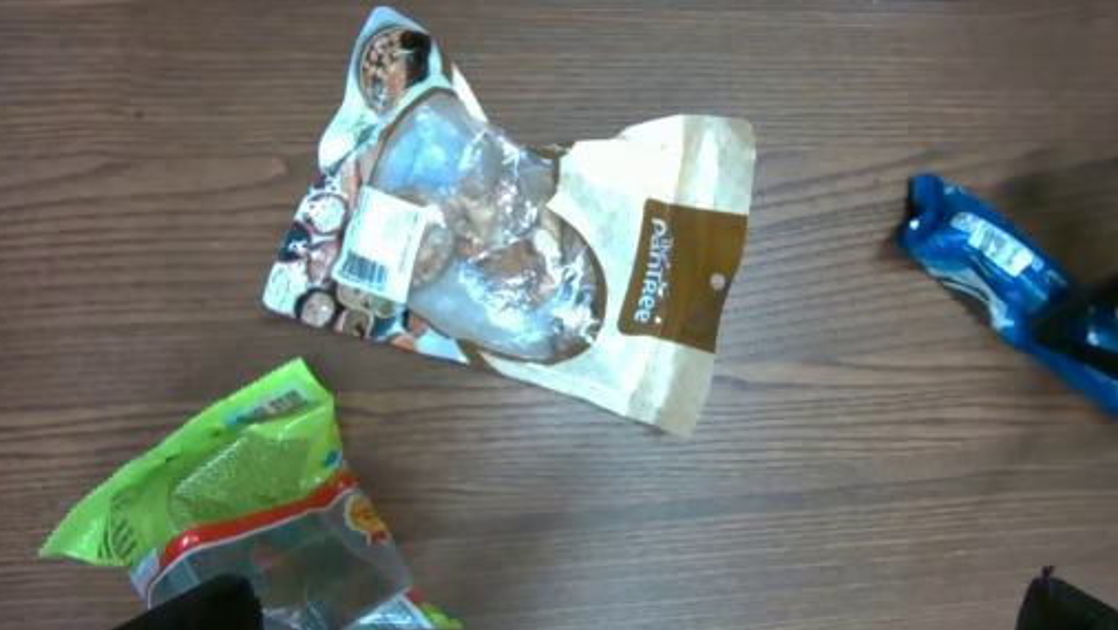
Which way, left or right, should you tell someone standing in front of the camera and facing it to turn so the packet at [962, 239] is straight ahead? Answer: left
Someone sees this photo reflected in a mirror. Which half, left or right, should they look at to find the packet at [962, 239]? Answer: left
